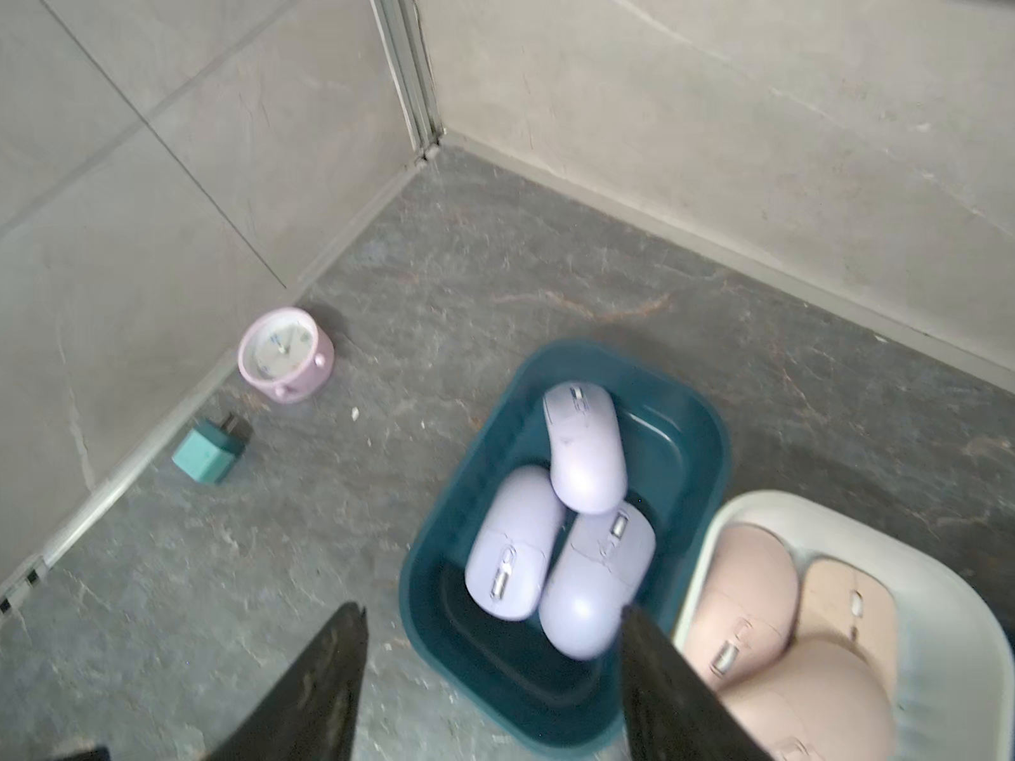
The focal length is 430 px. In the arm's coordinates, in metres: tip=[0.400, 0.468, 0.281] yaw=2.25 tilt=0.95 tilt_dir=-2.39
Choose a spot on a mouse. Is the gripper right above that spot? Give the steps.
Mouse: at (602, 564)
Spot straight below the gripper: (535, 621)
Gap right in the image ≈ 0.050 m
Gap up in the image ≈ 0.034 m
Image right, in the arm's axes = (cos(yaw), sin(yaw)) = (cos(2.25), sin(2.25)) = (-0.628, 0.778)
Image up, in the arm's axes = (-sin(yaw), cos(yaw)) = (-0.778, -0.628)
Move = gap right × image right + gap up × image up = 0.050 × (-0.628, 0.778) + 0.034 × (-0.778, -0.628) = (-0.058, 0.018) m
Target = tip + move = (0.400, 0.468) + (-0.058, 0.018) = (0.342, 0.486) m
Length of the move = √((-0.058)² + 0.018²) = 0.061 m
Lined up (within 0.02 m)? 0.061 ≥ 0.02, so no
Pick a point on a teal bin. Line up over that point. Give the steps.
Teal bin: at (551, 699)
Spot straight below the gripper: (535, 621)
Gap right in the image ≈ 0.010 m
Gap up in the image ≈ -0.045 m
Image right, in the arm's axes = (cos(yaw), sin(yaw)) = (cos(2.25), sin(2.25)) = (-0.628, 0.778)
Image up, in the arm's axes = (-sin(yaw), cos(yaw)) = (-0.778, -0.628)
Move = gap right × image right + gap up × image up = 0.010 × (-0.628, 0.778) + (-0.045) × (-0.778, -0.628) = (0.029, 0.036) m
Target = tip + move = (0.400, 0.468) + (0.029, 0.036) = (0.429, 0.504) m
Length of the move = √(0.029² + 0.036²) = 0.046 m
Lined up to begin with (within 0.02 m)? 0.046 ≥ 0.02, so no
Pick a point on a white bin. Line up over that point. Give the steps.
White bin: at (958, 680)
Spot straight below the gripper: (535, 621)
Gap right in the image ≈ 0.249 m
Gap up in the image ≈ -0.026 m
Image right, in the arm's axes = (cos(yaw), sin(yaw)) = (cos(2.25), sin(2.25)) = (-0.628, 0.778)
Image up, in the arm's axes = (-sin(yaw), cos(yaw)) = (-0.778, -0.628)
Move = gap right × image right + gap up × image up = 0.249 × (-0.628, 0.778) + (-0.026) × (-0.778, -0.628) = (-0.136, 0.210) m
Target = tip + move = (0.400, 0.468) + (-0.136, 0.210) = (0.264, 0.678) m
Length of the move = √((-0.136)² + 0.210²) = 0.250 m
Lined up to begin with (within 0.02 m)? 0.250 ≥ 0.02, so no
